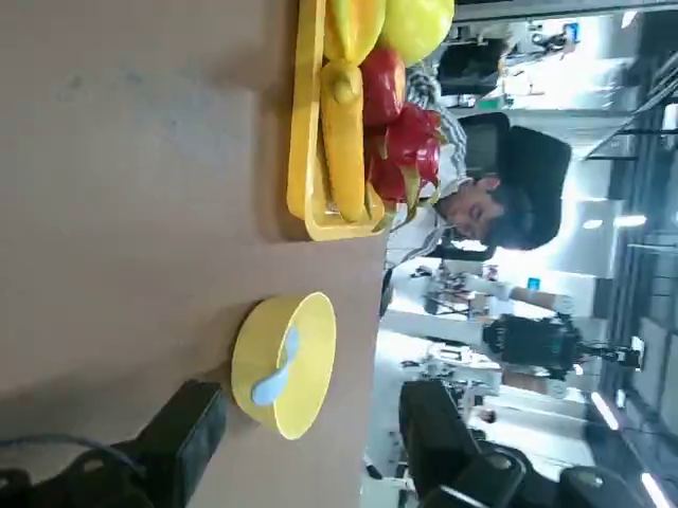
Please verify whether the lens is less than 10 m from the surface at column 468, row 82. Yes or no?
Yes
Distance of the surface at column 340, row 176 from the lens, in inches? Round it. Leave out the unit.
17
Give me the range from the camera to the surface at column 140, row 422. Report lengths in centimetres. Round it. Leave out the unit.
23
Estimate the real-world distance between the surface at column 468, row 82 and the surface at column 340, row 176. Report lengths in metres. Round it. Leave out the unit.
4.95
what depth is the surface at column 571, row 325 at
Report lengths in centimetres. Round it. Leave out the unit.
198
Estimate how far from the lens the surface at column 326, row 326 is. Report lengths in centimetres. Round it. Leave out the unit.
38
